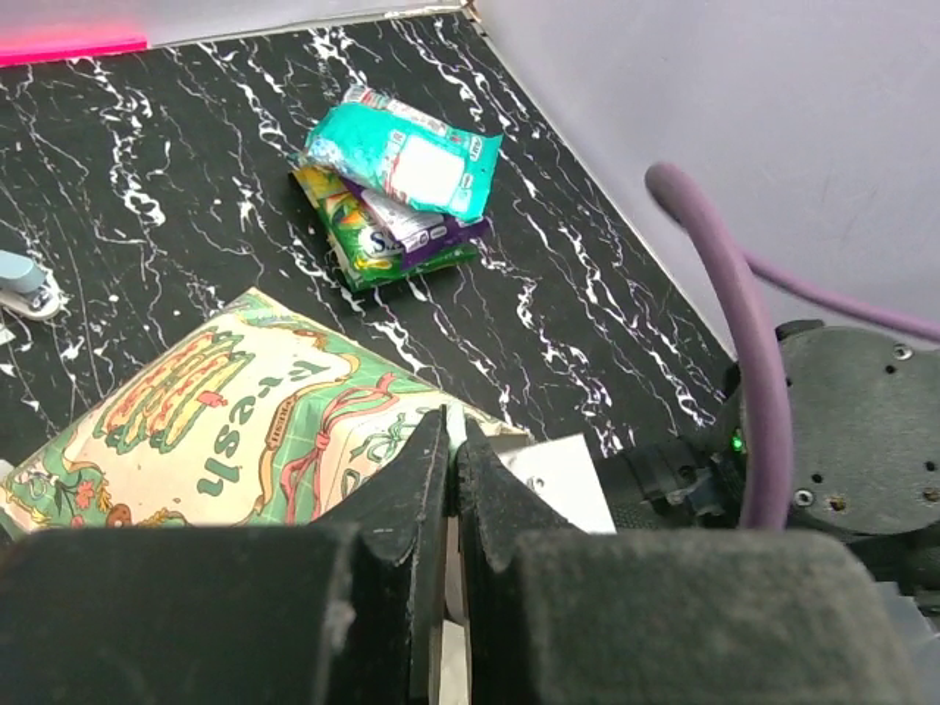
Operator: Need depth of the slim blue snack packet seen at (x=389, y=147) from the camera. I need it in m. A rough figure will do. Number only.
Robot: 0.51
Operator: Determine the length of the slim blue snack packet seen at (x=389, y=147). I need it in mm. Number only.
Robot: 161
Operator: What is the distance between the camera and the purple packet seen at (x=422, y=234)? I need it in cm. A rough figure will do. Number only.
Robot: 53
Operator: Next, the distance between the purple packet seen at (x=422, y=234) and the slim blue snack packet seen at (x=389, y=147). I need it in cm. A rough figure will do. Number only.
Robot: 8
